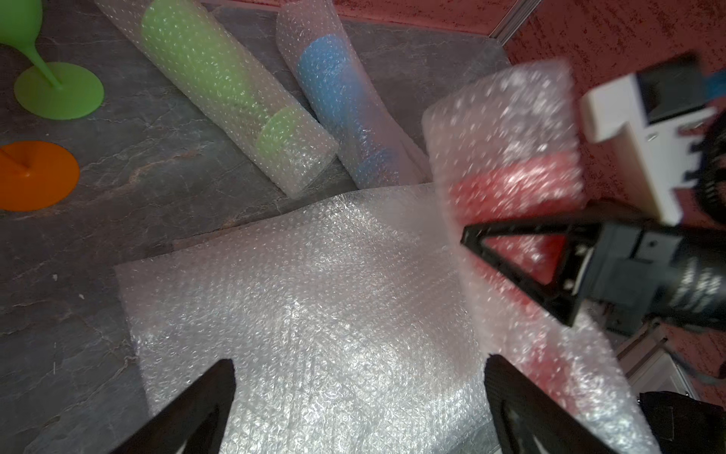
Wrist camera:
Can you tell me whether the red goblet at <518, 184> is more than 10 in from the gripper's fingertips in a straight line? Answer: No.
Would a rightward motion of the gripper carry it toward the bubble wrap roll at <503, 117>? Answer: Yes.
Looking at this image, if the gripper moves 9 in forward, will the fingertips travel beyond the bubble wrap roll at <503, 117>? Answer: Yes.
